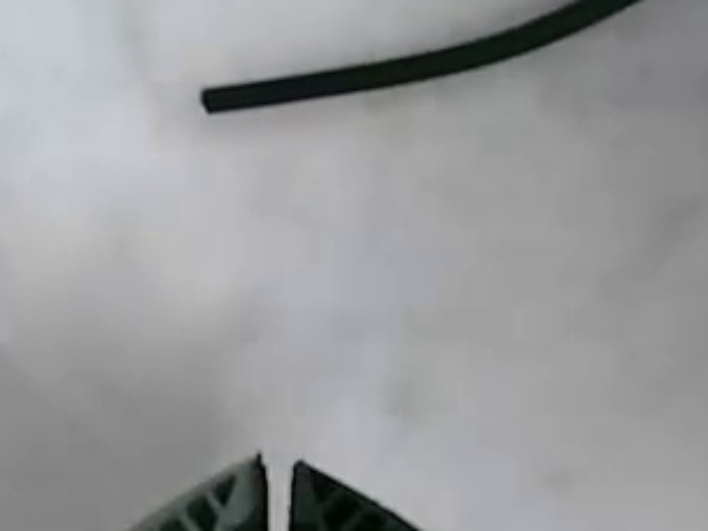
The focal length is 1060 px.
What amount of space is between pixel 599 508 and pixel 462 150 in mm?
44

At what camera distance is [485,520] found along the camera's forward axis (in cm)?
12.3

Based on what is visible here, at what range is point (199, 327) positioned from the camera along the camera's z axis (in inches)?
4.61

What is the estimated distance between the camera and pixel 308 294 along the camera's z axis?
0.116 metres

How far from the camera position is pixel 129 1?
0.355 ft

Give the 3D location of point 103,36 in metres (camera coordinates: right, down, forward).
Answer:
(-0.026, -0.024, 0.109)

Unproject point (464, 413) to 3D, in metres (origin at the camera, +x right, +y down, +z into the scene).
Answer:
(0.012, 0.017, 0.119)

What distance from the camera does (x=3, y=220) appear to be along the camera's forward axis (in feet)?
0.375

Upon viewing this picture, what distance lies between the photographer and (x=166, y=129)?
0.112 metres

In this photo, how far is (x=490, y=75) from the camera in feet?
0.361

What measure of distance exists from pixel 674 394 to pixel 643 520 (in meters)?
0.016

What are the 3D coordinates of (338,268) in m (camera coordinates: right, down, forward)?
(-0.002, 0.000, 0.115)

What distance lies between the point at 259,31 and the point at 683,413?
2.44 inches

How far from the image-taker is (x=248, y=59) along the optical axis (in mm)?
110

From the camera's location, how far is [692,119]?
0.363 feet

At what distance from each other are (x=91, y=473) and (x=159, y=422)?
0.010 metres

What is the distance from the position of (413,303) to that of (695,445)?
0.116ft
